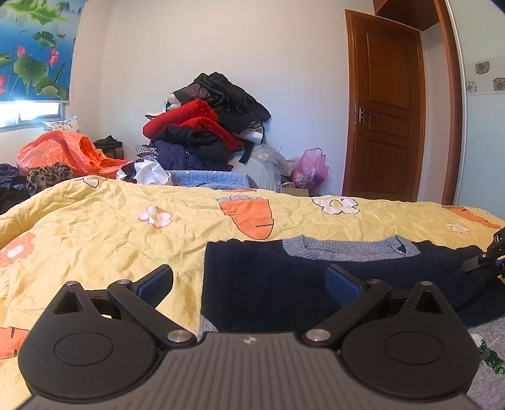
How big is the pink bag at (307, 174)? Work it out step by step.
True span: about 34.4 cm
Edge pixels: (298, 188), (323, 153)
Span in pixels = sqrt((323 - 298)^2 + (188 - 153)^2) = 43 px
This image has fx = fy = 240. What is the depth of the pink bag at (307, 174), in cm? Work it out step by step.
Distance from the camera = focal length * true span / span in pixels = 240 * 34.4 / 43 = 192.0 cm
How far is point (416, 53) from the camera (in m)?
1.602
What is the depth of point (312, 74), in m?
1.851
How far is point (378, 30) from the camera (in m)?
1.587
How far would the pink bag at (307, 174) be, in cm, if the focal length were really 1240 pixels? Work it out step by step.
Distance from the camera = focal length * true span / span in pixels = 1240 * 34.4 / 43 = 992.0 cm
